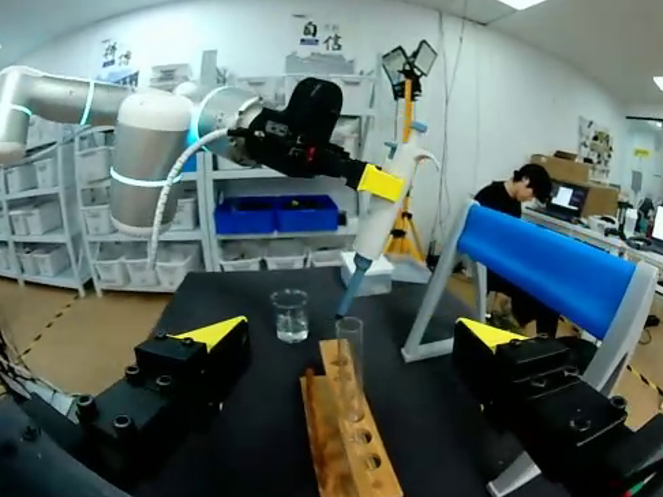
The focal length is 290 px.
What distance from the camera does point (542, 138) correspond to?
8.526 ft

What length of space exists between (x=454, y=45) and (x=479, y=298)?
9.341 ft

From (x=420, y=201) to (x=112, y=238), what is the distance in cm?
269.2

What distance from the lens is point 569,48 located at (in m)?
1.890

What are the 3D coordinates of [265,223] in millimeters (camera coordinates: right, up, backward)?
(-435, 161, -1850)

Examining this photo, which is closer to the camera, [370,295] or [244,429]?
[244,429]

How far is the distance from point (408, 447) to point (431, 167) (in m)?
2.571

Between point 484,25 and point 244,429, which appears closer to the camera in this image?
point 244,429

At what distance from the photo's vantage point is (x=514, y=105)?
242.1 cm

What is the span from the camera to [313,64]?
6.726 feet

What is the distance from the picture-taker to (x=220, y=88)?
1.067 ft

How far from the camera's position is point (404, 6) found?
1941 mm

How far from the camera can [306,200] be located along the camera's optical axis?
7.436 ft

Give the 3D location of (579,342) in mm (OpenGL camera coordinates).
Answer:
(1075, -456, -873)

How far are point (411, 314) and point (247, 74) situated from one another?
7.471ft

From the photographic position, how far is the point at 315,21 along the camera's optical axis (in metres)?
1.914

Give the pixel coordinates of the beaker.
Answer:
[289, 314]

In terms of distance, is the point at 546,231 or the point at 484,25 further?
the point at 484,25
